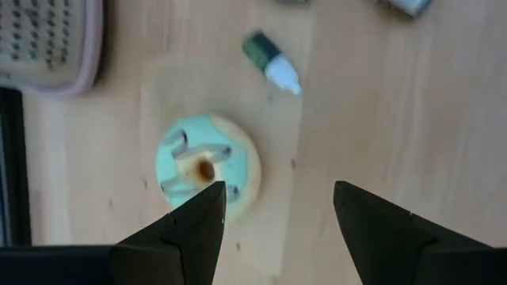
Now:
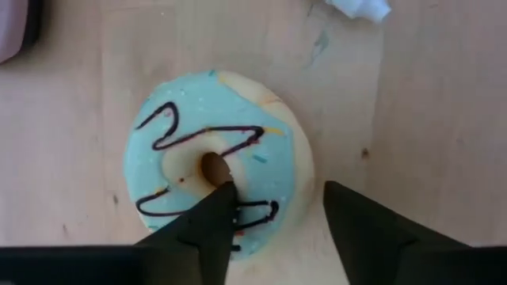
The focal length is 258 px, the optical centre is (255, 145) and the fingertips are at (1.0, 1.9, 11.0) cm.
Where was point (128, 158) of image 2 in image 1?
[157, 160]
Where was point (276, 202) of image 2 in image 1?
[237, 189]
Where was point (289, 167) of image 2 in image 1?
[244, 170]
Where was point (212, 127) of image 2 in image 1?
[205, 147]
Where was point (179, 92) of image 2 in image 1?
[188, 125]
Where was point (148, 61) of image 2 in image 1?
[171, 99]
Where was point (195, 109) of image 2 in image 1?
[196, 136]
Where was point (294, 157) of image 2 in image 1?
[247, 165]
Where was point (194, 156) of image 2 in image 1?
[195, 162]
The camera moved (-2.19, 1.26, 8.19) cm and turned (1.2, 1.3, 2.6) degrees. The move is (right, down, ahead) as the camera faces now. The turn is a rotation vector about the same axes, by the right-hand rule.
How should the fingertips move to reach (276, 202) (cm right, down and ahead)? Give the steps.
Same point in image 1: (237, 189)
Lens distortion: small
Corrected for the turn = (237, 189) rotated by (-1.2, -1.3, -2.6) degrees = (233, 196)
Parallax in x = 233 - 276 = -43 px
Pixels from centre = 233 - 255 = -22 px
Depth = (focal length × move right - pixels from centre × move ahead) / parallax = (258 × (-2.19) - (-22) × 8.19) / (-43) = (-565.02 - (-180.18)) / (-43) = -384.84 / (-43) = 8.9 cm
Right of the camera = (x - centre x) × depth / focal length = (276 - 255) × 8.9 / 258 = 0.7 cm
Down from the camera = (y - centre y) × depth / focal length = (202 - 145) × 8.9 / 258 = 2.0 cm
Offset = (right, down, depth) - fingertips = (0.7, 2.0, 8.9) - (1.0, 1.9, 11.0) = (-0.3, 0.1, -2.1) cm
Between the fingers? yes
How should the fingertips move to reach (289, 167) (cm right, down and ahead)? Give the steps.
Same point in image 1: (244, 170)
Lens distortion: small
Corrected for the turn = (244, 170) rotated by (-1.2, -1.3, -2.6) degrees = (239, 176)
Parallax in x = 239 - 289 = -50 px
Pixels from centre = 239 - 255 = -16 px
Depth = (focal length × move right - pixels from centre × move ahead) / parallax = (258 × (-2.19) - (-16) × 8.19) / (-50) = (-565.02 - (-131.04)) / (-50) = -433.98 / (-50) = 8.7 cm
Right of the camera = (x - centre x) × depth / focal length = (289 - 255) × 8.7 / 258 = 1.1 cm
Down from the camera = (y - centre y) × depth / focal length = (167 - 145) × 8.7 / 258 = 0.7 cm
Offset = (right, down, depth) - fingertips = (1.1, 0.7, 8.7) - (1.0, 1.9, 11.0) = (0.1, -1.2, -2.3) cm
Between the fingers? no
